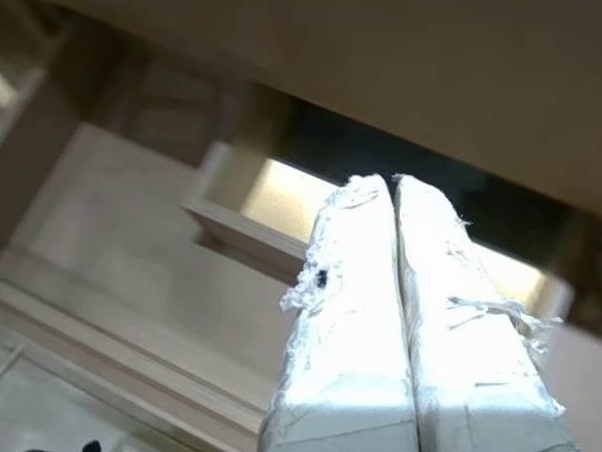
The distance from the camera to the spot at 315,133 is 34in.
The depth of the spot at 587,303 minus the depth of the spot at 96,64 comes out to -5in.
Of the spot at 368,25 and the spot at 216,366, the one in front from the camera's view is the spot at 368,25.
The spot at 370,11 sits 20in from the camera.
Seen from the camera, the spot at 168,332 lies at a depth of 31in.
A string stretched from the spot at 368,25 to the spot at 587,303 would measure 17in.
